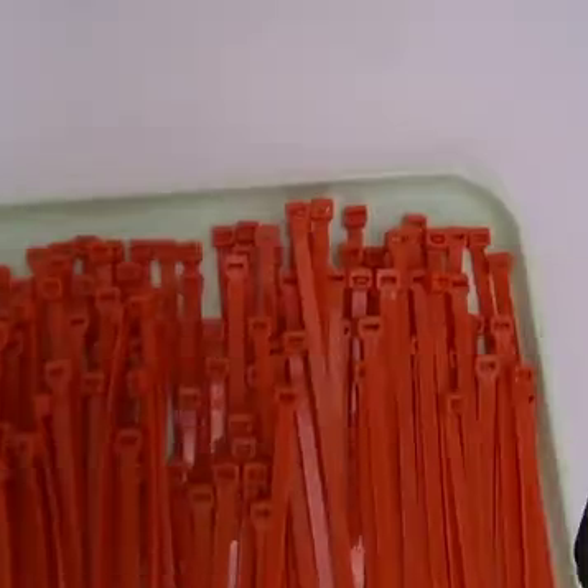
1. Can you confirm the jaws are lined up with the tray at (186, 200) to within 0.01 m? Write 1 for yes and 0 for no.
0
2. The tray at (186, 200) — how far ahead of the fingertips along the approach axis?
The axial distance from the jaws to the tray at (186, 200) is 0.178 m.
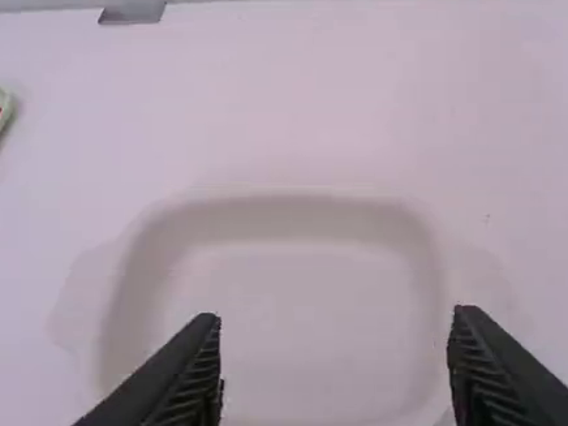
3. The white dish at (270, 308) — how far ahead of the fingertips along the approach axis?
The axial distance from the jaws to the white dish at (270, 308) is 0.166 m.
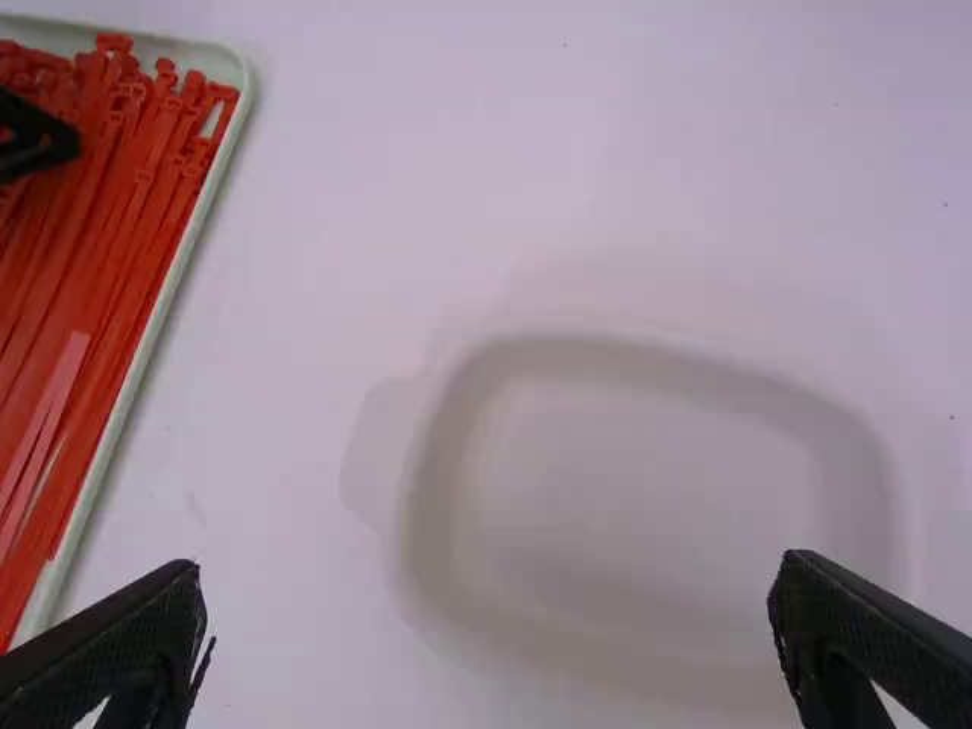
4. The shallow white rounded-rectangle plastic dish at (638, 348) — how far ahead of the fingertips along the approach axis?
The axial distance from the jaws to the shallow white rounded-rectangle plastic dish at (638, 348) is 0.188 m.
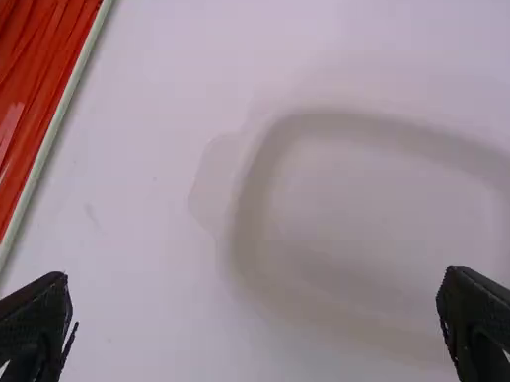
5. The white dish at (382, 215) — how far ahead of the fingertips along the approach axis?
The axial distance from the jaws to the white dish at (382, 215) is 0.145 m.
